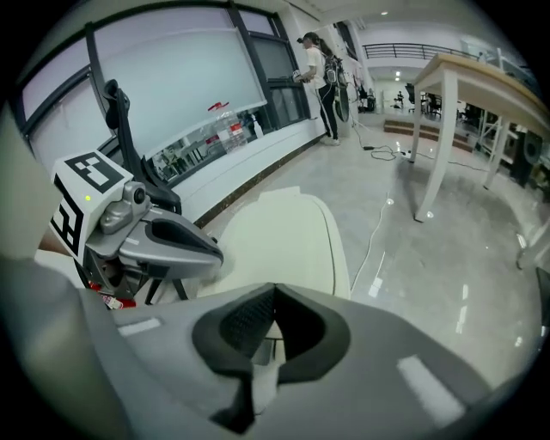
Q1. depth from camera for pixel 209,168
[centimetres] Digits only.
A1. 112.5

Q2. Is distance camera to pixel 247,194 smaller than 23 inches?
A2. Nope.

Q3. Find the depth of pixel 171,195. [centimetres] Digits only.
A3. 53.2

